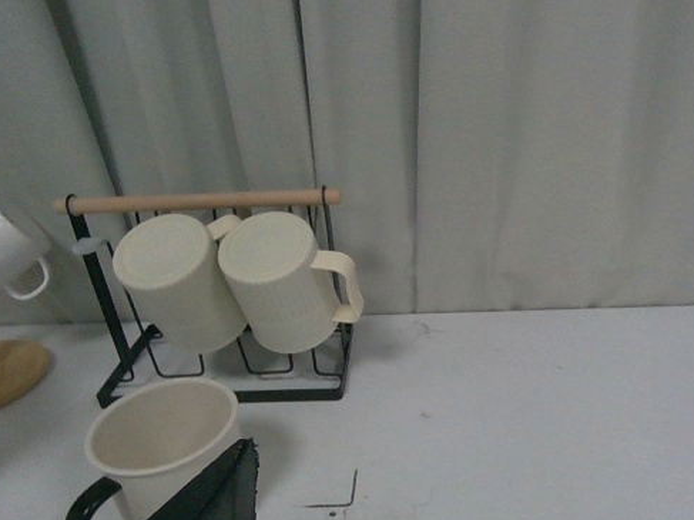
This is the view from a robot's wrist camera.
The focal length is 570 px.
Q1. If we only count the gripper's forward direction, how far is the cup at (274, 265) from the fingertips?
a) 0.305 m
b) 0.552 m
A1. a

Q2. Which side would I find the cup at (274, 265) on relative to my fingers, left or right?
a) left
b) right
A2. a

